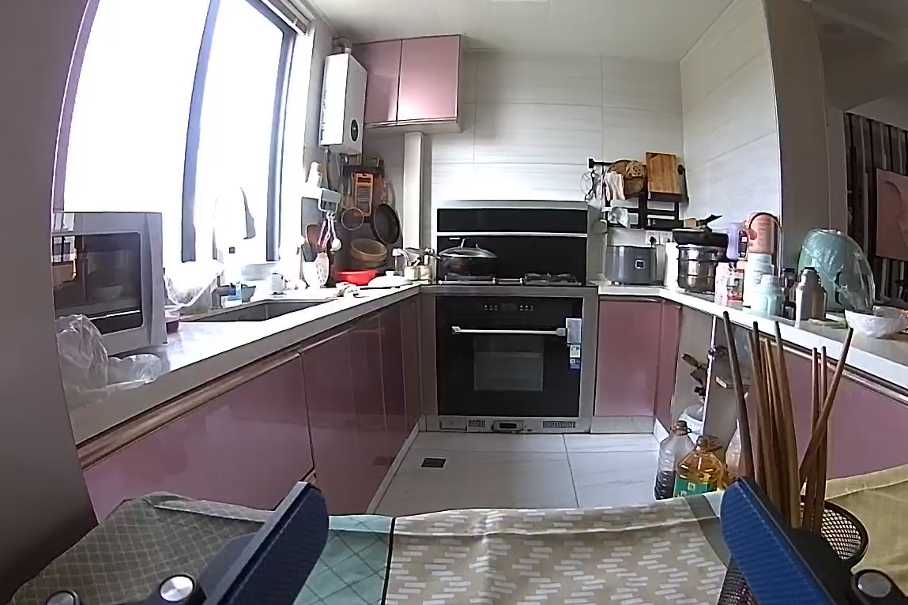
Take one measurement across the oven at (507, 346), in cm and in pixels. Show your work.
Real span ≈ 75.3 cm
Endpoints: (506, 431), (509, 287)
Span in the image = sqrt((509 - 506)^2 + (431 - 287)^2) = 144 px
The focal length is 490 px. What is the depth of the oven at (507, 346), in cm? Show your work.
Depth = focal length * real span / span in the image = 490 * 75.3 / 144 = 256.2 cm
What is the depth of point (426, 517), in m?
0.399
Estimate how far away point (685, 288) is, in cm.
222.8
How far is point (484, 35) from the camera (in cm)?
244.6
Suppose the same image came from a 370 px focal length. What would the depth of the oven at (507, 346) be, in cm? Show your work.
Depth = focal length * real span / span in the image = 370 * 75.3 / 144 = 193.5 cm
